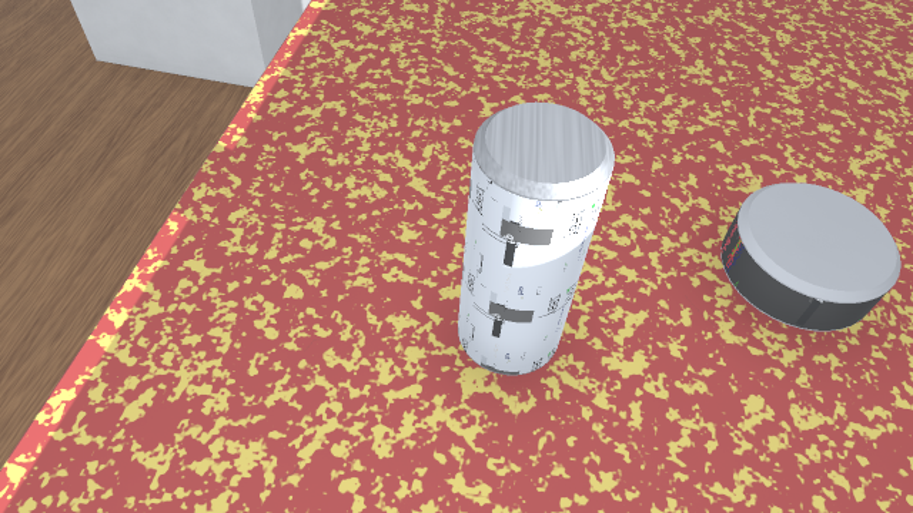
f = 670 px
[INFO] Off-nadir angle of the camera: 39 deg
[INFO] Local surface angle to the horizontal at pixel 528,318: 90 deg
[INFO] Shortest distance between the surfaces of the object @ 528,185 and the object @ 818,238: 11 cm
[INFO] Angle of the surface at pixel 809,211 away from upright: 90 deg
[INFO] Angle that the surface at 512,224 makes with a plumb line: 0 deg
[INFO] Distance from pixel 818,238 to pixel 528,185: 21 cm
